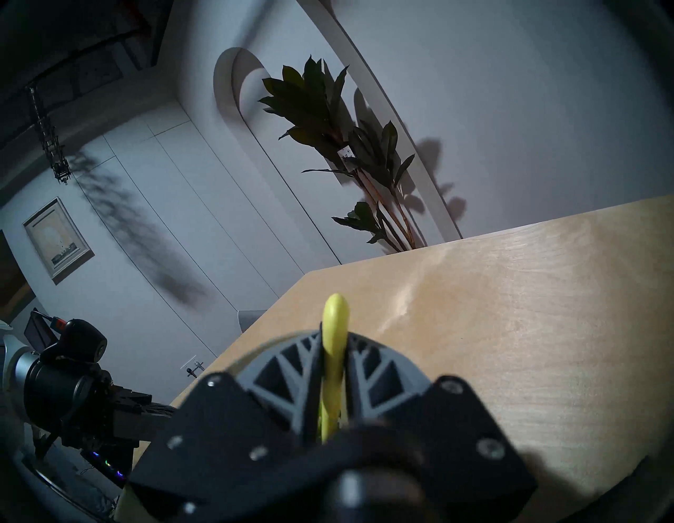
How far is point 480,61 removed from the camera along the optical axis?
984mm

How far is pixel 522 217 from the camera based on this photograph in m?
1.287

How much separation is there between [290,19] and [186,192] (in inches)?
66.03

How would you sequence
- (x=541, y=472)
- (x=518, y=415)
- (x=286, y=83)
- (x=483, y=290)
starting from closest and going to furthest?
(x=541, y=472)
(x=518, y=415)
(x=483, y=290)
(x=286, y=83)

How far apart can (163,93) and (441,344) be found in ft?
10.325

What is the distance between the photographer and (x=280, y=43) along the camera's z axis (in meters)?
1.331

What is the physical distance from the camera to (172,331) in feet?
6.699

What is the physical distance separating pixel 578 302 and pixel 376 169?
126.6 centimetres

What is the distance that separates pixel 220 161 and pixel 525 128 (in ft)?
8.166

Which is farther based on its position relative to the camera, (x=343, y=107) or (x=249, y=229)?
(x=249, y=229)

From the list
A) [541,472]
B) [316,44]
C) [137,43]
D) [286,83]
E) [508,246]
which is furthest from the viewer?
[137,43]

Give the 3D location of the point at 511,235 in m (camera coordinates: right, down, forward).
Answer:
(0.233, -0.033, 0.314)

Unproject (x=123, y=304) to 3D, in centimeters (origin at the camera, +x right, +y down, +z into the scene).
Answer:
(-168.9, 35.6, 185.3)

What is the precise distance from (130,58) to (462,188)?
430.4 cm

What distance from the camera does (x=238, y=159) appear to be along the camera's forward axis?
2288mm

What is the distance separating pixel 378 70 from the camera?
1.302 m

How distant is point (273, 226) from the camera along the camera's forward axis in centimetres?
262.6

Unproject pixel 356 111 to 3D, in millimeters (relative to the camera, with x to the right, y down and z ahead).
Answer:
(126, -804, 1329)

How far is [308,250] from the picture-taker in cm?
254.1

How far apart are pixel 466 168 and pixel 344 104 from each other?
2.476 ft

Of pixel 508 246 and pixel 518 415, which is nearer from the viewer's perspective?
pixel 518 415

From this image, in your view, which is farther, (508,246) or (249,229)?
(249,229)

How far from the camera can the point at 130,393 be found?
0.217 m
